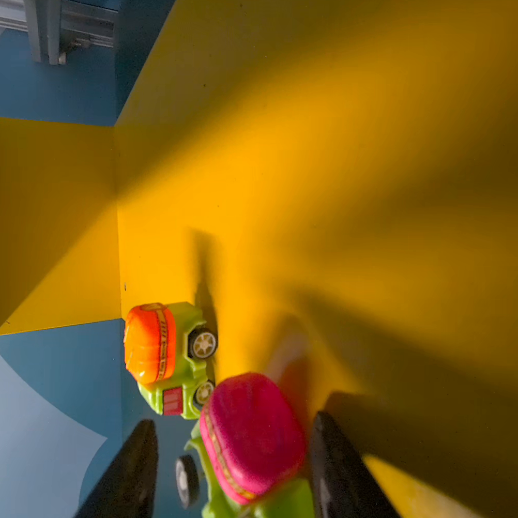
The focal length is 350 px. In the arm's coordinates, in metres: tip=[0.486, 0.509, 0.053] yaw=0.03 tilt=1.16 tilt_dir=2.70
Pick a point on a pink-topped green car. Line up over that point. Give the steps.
Pink-topped green car: pixel (253, 436)
Spot straight below the gripper: (232, 440)
Error right in the image: about 0.002 m
Error up in the image: about 0.001 m
Image right, in the arm's axes = (cos(yaw), sin(yaw)) = (cos(0.03), sin(0.03)) = (1.000, 0.030)
Image up, in the arm's axes = (-sin(yaw), cos(yaw)) = (-0.030, 1.000)
Move = error right * image right + error up * image up = 0.002 * (1.000, 0.030) + 0.001 * (-0.030, 1.000) = (0.002, 0.001) m
New position = tip + move = (0.486, 0.509) + (0.002, 0.001) = (0.488, 0.510) m
Distance to move = sqrt(0.002^2 + 0.001^2) = 0.002 m
Lined up already (within 0.02 m)? 0.002 < 0.02, so yes
